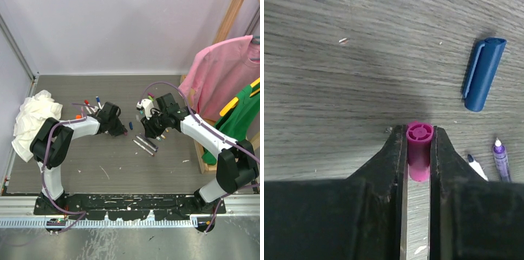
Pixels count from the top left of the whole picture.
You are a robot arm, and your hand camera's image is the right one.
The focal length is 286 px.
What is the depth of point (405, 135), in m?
0.13
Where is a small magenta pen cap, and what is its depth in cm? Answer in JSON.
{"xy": [419, 149], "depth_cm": 13.0}
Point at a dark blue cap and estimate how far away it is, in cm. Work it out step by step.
Location: (484, 73)
Endpoints: (466, 108), (492, 37)
Size in the image = sqrt((492 - 466)^2 + (108 - 37)^2) = 76 px
True size ≈ 4.1 cm
Distance from the camera = focal length * true size / size in the image = 286 * 4.1 / 76 = 15.4 cm
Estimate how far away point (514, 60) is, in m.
0.17
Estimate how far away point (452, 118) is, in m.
0.17
